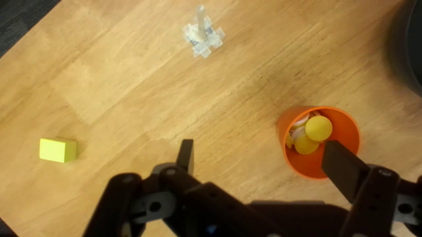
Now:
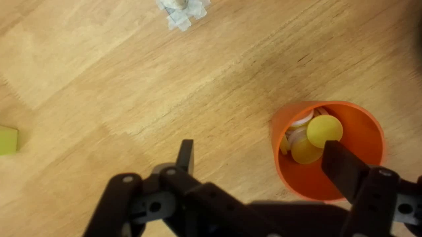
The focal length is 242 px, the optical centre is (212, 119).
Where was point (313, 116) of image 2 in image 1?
[309, 117]
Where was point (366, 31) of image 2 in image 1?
[346, 49]
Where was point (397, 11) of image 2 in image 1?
[368, 33]
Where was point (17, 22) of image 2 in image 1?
[77, 58]
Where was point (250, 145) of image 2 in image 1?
[261, 143]
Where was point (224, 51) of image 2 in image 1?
[237, 71]
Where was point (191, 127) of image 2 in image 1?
[214, 131]
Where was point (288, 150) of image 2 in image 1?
[292, 144]
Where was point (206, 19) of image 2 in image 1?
[222, 48]
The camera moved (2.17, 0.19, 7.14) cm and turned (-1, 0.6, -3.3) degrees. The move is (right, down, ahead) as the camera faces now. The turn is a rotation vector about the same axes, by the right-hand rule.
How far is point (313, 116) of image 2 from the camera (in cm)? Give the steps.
In image 1: (309, 117)
Lens distortion: small
With the camera's turn undone = (309, 117) rotated by (1, -0.6, 3.3) degrees = (306, 118)
Parallax in x = 306 - 313 = -7 px, too small to triangulate
Estimated depth: about 21.9 cm
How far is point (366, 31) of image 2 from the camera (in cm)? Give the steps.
In image 1: (346, 49)
Lens distortion: small
With the camera's turn undone = (346, 49) rotated by (1, -0.6, 3.3) degrees = (347, 53)
Parallax in y = 53 - 31 = 22 px
Pixels from centre = 53 - 119 = -66 px
Depth = (focal length * move down - pixels from centre * move ahead) / parallax = (242 * 0.19 - (-66) * 7.14) / 22 = (45.98 - (-471.24)) / 22 = 517.22 / 22 = 23.5 cm
